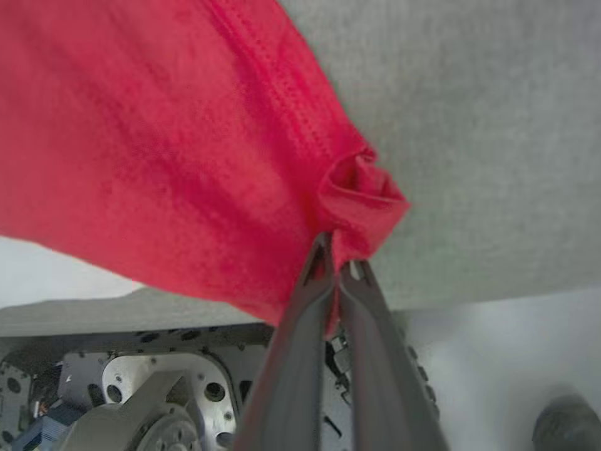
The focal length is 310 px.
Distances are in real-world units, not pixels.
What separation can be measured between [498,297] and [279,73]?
0.373 ft

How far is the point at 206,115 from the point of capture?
0.370 feet

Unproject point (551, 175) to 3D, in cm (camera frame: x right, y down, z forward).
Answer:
(8.7, -1.8, 9.7)

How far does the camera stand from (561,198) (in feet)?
0.328

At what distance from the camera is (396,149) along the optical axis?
0.338 feet

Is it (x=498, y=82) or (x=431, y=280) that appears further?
(x=431, y=280)

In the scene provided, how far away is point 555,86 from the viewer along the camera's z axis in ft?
0.296

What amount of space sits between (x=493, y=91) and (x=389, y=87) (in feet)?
0.113

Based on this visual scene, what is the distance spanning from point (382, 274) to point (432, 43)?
8.1 centimetres

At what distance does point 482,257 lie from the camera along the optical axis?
109 mm

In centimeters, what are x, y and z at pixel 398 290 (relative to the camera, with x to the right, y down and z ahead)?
(3.9, 2.6, 11.9)

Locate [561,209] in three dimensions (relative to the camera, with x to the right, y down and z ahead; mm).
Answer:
(94, -6, 101)

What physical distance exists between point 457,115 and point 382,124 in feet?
0.082

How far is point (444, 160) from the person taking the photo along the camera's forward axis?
0.333 ft

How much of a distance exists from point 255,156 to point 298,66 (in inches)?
1.32

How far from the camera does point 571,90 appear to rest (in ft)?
0.295

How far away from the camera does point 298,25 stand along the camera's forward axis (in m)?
0.099

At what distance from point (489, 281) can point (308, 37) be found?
108 mm

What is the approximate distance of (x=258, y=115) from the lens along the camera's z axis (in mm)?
109
